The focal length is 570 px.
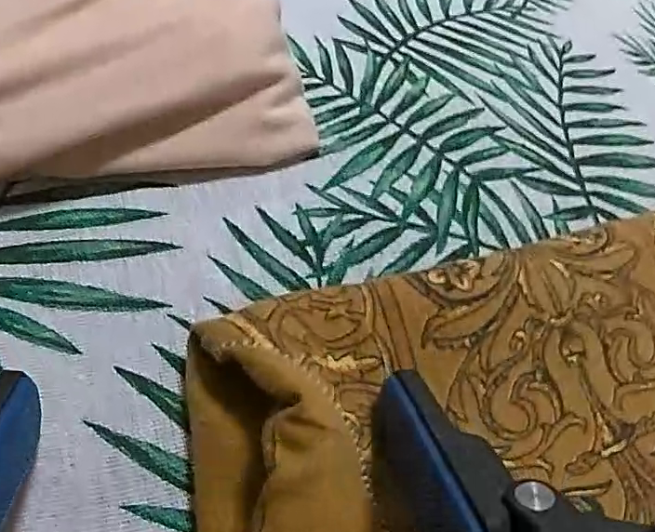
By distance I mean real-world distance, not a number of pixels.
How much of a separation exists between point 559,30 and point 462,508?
0.241m

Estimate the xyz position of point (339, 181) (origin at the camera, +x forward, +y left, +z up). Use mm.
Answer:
(167, -4, 24)

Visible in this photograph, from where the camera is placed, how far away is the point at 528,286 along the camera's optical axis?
0.446 ft

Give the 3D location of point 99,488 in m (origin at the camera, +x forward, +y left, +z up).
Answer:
(0.109, 0.046, -0.048)

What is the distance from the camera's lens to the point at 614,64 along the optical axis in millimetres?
240

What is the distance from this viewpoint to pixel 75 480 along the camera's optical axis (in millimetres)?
108

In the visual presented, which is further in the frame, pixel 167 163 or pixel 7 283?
pixel 167 163

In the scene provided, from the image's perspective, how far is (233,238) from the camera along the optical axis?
5.91 inches

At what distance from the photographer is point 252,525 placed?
10.1 cm

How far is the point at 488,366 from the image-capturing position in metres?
0.124

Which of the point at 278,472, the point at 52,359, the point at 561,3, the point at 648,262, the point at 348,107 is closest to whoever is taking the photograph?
the point at 278,472

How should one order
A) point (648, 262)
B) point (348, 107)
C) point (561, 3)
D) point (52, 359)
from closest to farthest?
point (52, 359) → point (648, 262) → point (348, 107) → point (561, 3)

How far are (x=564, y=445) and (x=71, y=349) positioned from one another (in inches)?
4.52

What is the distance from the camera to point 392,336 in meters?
0.125

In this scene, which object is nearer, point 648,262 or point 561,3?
point 648,262

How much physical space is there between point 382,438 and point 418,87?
132 mm

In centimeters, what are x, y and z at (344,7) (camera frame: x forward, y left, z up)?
(22.3, -1.1, 10.6)

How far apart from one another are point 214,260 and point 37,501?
73 millimetres

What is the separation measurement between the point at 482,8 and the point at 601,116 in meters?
0.077

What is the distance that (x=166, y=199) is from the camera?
0.505ft

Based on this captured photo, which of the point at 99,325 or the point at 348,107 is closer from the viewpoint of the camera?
the point at 99,325

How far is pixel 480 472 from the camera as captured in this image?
8.7 centimetres

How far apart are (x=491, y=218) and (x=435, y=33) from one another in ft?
0.318
